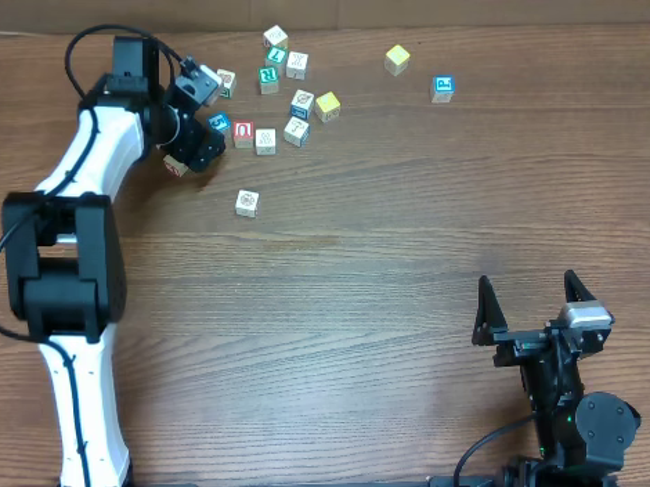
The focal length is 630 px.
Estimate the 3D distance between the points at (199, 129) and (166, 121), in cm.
5.7
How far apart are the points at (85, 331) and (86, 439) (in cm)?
13.0
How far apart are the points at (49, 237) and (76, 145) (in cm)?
10.4
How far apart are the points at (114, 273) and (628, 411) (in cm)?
49.7
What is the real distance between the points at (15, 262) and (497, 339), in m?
0.50
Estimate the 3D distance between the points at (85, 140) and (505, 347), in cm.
49.9
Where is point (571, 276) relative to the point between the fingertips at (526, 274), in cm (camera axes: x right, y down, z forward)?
4.8, 0.1, -1.2
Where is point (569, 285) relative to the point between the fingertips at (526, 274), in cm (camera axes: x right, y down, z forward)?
5.0, 1.3, -0.2
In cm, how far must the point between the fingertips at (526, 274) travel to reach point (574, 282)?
5.3
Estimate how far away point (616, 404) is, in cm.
59.1
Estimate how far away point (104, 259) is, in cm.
56.3
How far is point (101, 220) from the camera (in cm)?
55.6
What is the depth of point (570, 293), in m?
0.74
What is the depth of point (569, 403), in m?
0.62
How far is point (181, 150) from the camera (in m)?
0.90
